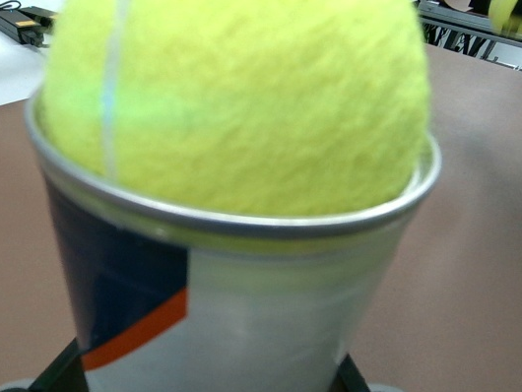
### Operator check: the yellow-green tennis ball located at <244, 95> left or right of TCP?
Right

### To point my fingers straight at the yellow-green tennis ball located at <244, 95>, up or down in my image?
Up

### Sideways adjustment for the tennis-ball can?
Right 7 millimetres

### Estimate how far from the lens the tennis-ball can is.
79 millimetres

